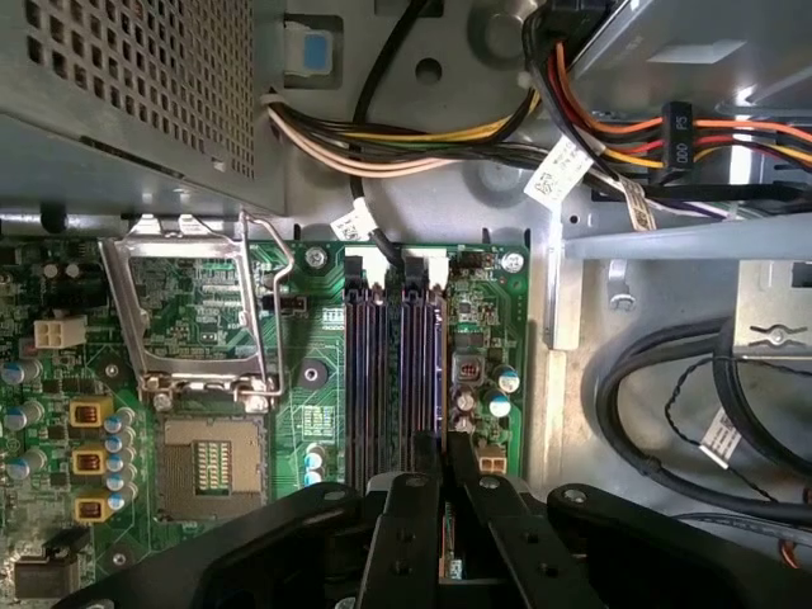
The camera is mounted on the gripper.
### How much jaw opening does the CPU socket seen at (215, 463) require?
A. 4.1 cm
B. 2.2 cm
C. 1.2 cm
A

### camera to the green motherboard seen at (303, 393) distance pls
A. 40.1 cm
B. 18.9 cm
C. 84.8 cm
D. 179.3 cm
B

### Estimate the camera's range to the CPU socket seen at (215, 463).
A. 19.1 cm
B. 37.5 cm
A

